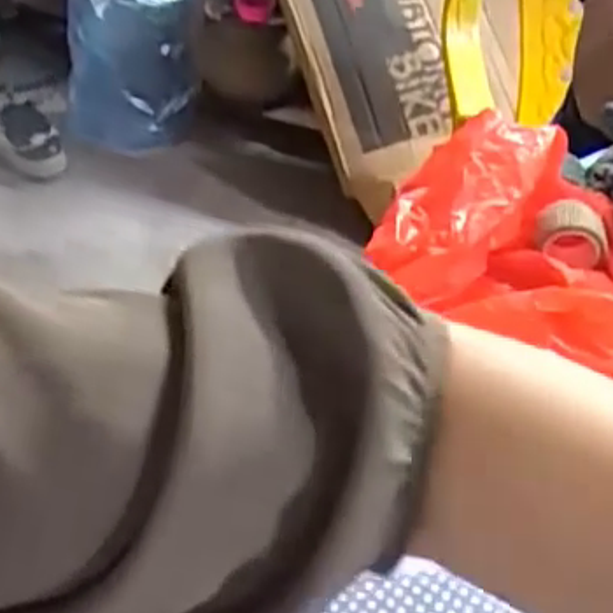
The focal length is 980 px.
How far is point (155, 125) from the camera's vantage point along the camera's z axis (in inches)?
92.35

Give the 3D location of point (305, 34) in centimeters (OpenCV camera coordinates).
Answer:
(-0.2, -64.4, 228.4)

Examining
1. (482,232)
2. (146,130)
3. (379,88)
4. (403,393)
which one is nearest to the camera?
(403,393)

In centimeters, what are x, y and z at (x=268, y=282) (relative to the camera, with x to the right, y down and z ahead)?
(-1.0, -0.6, 26.3)

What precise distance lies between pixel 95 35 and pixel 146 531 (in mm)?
2145

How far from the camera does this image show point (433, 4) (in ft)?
7.491

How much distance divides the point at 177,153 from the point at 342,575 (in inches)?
85.91

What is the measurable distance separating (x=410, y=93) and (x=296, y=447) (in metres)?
1.906

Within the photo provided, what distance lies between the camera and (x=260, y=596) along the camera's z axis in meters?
0.269

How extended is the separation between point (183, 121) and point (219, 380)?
7.080ft

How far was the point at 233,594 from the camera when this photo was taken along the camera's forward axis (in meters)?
0.274

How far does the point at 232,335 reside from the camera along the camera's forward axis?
25.9cm

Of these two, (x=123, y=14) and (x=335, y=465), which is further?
(x=123, y=14)

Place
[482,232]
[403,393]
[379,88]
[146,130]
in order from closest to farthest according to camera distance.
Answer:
[403,393] → [482,232] → [379,88] → [146,130]

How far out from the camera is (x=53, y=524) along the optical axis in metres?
0.235

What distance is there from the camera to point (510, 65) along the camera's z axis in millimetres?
1769

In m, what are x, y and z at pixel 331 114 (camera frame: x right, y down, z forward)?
(0.059, -0.449, 2.265)

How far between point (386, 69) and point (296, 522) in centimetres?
190.6

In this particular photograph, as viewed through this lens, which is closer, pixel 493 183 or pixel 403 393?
pixel 403 393

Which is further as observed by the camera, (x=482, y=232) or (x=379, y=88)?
(x=379, y=88)

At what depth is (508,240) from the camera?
509 mm

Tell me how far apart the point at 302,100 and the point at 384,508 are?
219.0cm

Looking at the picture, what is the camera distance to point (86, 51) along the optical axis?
2.254 meters
